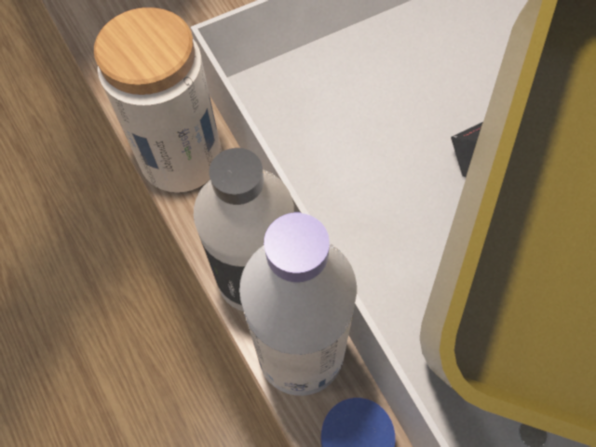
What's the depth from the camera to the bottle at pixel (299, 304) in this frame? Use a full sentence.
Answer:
The depth at the bottle at pixel (299, 304) is 31.2 cm.
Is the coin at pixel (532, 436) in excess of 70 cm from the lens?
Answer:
No
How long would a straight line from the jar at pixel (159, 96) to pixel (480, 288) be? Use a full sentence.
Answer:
The actual distance between the jar at pixel (159, 96) and pixel (480, 288) is close to 24.9 cm.
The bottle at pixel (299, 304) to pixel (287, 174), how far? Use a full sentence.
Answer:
Measured in 3D, the distance from the bottle at pixel (299, 304) to pixel (287, 174) is 23.5 cm.
